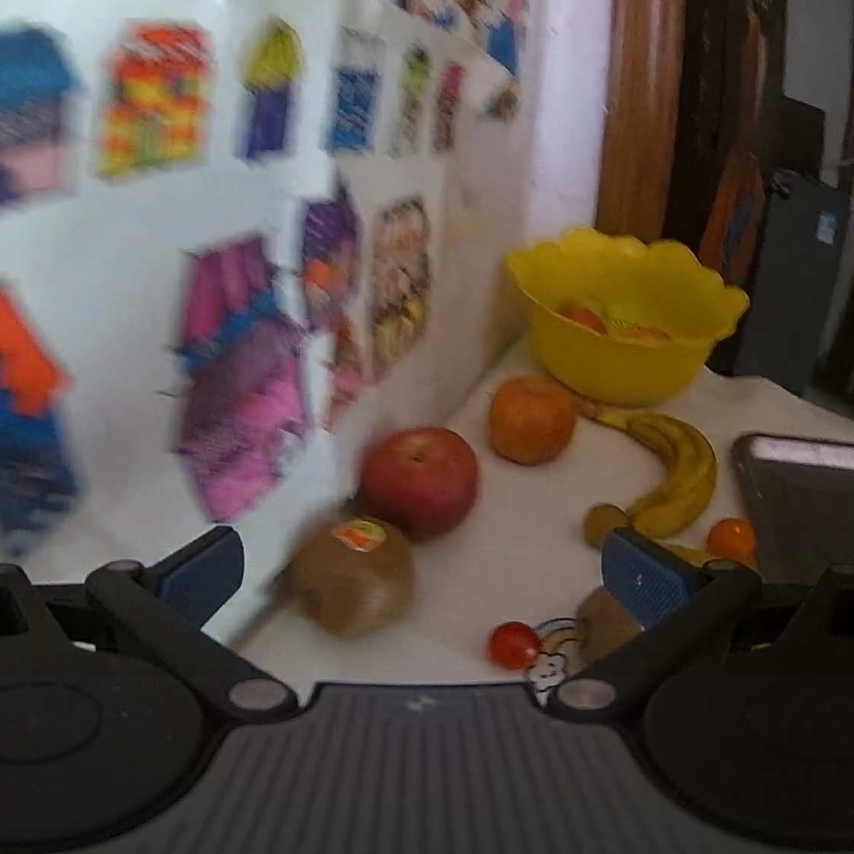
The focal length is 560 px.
Operator: If the column index for the stickered kiwi were accidentally copied from the banana, would it be too small or too large, with columns numbered left to right?
Robot: too large
Operator: If this image were split down the middle into two tiles, which tile would hold the banana, right or left?
Robot: right
